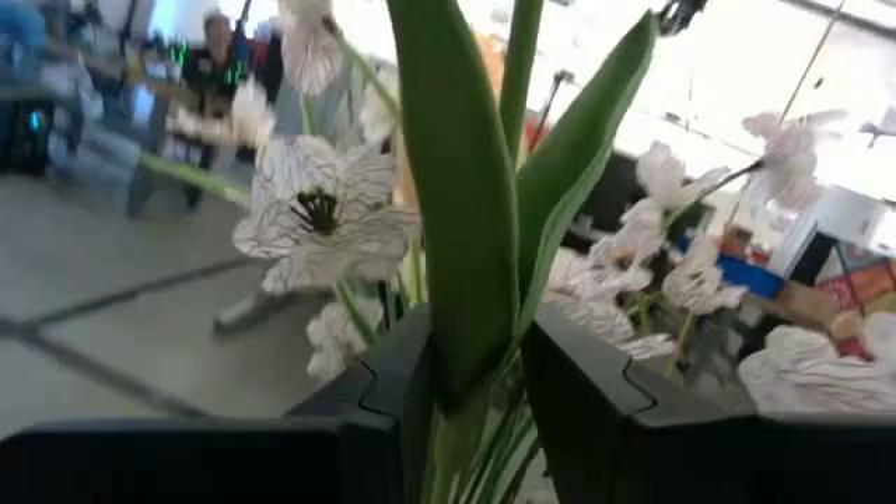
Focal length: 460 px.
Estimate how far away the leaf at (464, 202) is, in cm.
8.7
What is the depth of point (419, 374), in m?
0.073
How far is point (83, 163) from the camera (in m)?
2.984
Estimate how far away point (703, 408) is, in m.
0.060
